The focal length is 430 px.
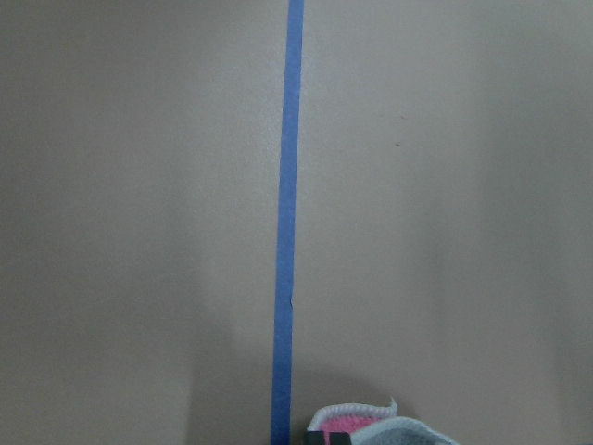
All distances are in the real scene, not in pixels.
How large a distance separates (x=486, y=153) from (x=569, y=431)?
0.194m

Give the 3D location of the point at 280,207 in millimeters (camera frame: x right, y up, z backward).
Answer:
(-9, 9, -235)

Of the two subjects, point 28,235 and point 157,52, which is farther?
point 157,52

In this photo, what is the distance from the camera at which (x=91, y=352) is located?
0.185m

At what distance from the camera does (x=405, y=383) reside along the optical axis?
241 mm

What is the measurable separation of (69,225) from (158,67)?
0.308 feet

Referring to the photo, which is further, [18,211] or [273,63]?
[273,63]

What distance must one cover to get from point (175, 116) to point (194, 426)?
0.151m

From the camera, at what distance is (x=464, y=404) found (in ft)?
0.832

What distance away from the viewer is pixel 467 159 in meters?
0.299

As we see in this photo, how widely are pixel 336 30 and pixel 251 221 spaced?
14.3 centimetres

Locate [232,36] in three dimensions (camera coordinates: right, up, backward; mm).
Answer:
(-37, 107, -246)

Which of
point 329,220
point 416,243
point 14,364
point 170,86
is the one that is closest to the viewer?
point 14,364

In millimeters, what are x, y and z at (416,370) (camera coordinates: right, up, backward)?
(69, -84, -246)

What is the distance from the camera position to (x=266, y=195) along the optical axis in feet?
0.765

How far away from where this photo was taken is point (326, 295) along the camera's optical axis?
0.769 feet

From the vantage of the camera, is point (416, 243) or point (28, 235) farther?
point (416, 243)

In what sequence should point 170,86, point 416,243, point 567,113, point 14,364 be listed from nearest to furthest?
point 14,364
point 170,86
point 416,243
point 567,113

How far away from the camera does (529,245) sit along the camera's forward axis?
30.4 cm

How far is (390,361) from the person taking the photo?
0.241m

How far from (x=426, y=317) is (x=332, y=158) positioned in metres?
0.111

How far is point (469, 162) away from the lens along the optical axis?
0.980ft

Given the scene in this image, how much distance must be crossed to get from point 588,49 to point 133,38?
39.2cm
